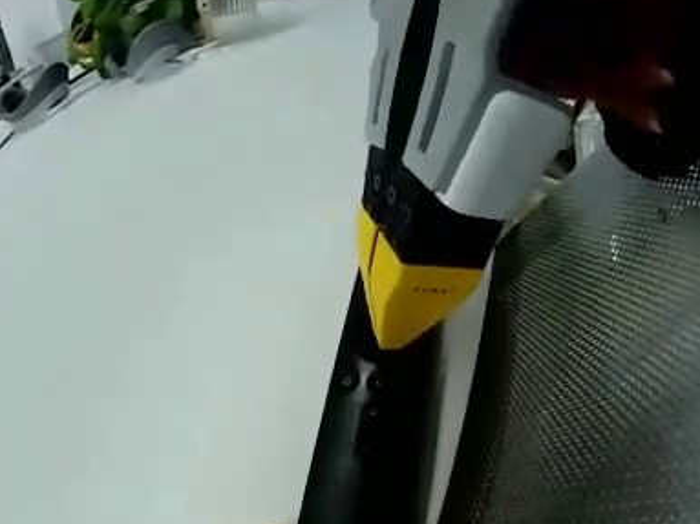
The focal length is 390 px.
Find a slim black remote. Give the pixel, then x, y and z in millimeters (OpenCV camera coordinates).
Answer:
[362,440], at (4, 58, 116)

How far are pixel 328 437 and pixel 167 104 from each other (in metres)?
0.403

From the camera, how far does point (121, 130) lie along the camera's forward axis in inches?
13.71

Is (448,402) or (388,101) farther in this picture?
(448,402)

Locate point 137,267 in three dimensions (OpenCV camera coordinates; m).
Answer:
(-0.122, -0.002, 0.201)

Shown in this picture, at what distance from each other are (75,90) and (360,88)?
0.596 meters

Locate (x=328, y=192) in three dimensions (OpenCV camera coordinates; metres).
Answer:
(-0.013, -0.043, 0.235)

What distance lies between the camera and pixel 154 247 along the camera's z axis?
212 mm

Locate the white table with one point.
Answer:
(97,329)

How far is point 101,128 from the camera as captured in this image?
36.7 centimetres

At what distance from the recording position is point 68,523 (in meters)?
0.103

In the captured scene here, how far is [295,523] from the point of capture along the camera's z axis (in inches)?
4.36

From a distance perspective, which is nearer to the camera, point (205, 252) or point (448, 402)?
point (448, 402)

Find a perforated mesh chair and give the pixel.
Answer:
(682,419)

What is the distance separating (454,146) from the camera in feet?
0.239

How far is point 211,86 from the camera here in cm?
39.6

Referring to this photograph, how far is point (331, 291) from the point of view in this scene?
182 millimetres

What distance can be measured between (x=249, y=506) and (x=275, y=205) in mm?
166

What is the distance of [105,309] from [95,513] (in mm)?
110

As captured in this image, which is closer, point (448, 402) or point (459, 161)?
point (459, 161)
